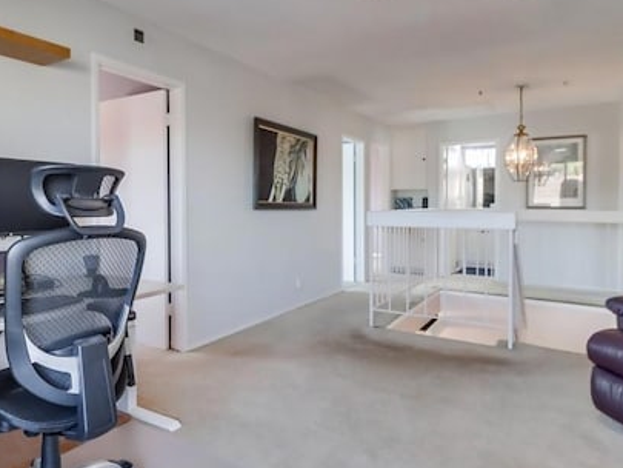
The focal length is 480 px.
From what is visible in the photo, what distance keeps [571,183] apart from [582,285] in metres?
1.40

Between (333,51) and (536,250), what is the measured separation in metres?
4.78

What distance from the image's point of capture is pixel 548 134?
728cm

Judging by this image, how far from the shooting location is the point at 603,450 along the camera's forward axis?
2.52 metres

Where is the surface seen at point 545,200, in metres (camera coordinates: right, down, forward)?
(3.27, -0.49, 7.35)

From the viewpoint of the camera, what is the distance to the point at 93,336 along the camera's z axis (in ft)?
5.04

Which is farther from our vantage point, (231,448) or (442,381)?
(442,381)

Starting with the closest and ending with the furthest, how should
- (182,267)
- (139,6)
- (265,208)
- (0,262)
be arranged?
(0,262)
(139,6)
(182,267)
(265,208)

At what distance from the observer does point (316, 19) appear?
3.42m

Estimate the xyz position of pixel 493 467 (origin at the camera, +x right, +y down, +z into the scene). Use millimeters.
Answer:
(791, 1040, 2312)

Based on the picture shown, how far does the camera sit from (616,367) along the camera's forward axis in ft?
8.65

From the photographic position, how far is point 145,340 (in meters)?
3.90

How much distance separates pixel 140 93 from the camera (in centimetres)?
397

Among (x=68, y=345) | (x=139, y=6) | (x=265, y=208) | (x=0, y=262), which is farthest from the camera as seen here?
(x=265, y=208)

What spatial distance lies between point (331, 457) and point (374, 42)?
313cm

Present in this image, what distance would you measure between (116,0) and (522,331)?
4.97m

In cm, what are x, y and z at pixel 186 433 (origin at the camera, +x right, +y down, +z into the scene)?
(-65, 103, 243)

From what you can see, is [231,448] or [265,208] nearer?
[231,448]

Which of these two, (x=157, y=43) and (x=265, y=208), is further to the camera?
(x=265, y=208)

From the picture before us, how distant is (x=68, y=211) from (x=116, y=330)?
0.50 m

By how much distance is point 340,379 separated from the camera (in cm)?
331

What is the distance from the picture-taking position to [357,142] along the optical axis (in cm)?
701

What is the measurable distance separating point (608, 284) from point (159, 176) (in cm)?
621
